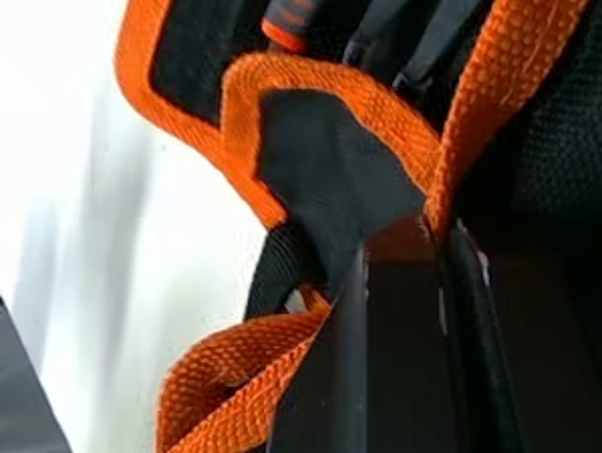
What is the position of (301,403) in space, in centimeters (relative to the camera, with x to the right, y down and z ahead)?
(0.0, 1.5, 6.7)

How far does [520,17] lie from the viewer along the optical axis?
0.081 m

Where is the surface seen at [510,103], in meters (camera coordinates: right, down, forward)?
(0.024, -0.014, 0.087)

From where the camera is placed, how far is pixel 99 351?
0.318m

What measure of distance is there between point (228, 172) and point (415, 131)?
6.4 cm

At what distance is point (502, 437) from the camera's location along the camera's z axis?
6.2cm

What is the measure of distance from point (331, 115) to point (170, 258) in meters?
0.133

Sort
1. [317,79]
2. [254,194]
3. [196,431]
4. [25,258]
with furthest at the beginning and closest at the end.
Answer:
[25,258]
[254,194]
[317,79]
[196,431]

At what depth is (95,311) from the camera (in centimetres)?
32.2

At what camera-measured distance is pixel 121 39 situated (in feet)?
0.566

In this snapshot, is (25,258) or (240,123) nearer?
(240,123)

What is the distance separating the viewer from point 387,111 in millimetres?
125

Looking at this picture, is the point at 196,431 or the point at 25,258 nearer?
the point at 196,431

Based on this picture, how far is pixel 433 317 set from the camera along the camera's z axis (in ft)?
0.225

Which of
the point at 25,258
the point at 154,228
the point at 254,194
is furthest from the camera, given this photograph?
the point at 25,258

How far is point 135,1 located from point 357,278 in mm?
107

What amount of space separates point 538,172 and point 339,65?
54 millimetres

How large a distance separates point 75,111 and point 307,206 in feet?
0.670

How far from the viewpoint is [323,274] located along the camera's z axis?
0.514 ft

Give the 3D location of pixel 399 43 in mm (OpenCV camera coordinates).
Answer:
(16, -30, 127)

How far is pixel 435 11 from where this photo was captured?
119mm

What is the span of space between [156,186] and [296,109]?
13.0cm

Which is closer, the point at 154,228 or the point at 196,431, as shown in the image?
the point at 196,431
